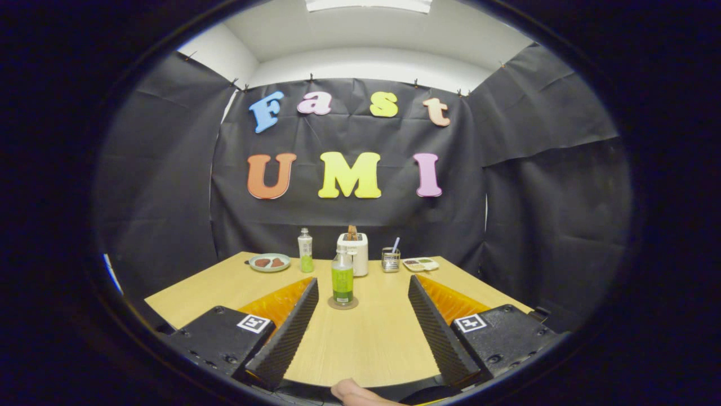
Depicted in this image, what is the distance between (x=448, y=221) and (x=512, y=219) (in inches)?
16.87

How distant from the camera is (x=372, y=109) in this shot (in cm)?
103.3

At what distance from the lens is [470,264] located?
3.387 feet

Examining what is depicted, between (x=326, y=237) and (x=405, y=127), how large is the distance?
91.6cm

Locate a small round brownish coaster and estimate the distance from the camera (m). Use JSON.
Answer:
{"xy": [339, 306], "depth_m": 0.449}

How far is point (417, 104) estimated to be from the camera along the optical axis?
1.08m

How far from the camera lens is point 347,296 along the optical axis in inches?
18.50

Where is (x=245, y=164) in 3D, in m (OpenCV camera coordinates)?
(-0.734, -0.294, 0.907)

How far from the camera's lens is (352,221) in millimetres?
979

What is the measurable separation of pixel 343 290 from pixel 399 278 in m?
0.29

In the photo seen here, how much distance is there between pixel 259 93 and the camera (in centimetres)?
92.5

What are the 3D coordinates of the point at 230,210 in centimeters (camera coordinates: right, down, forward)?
(-81.9, 2.3, 87.1)

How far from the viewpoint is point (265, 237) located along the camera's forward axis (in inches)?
35.66

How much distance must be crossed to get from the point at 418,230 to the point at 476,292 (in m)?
0.59

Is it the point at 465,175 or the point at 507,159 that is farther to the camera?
the point at 465,175

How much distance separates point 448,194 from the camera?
1.04 meters

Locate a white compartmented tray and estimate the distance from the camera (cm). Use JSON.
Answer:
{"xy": [421, 264], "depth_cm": 76.8}
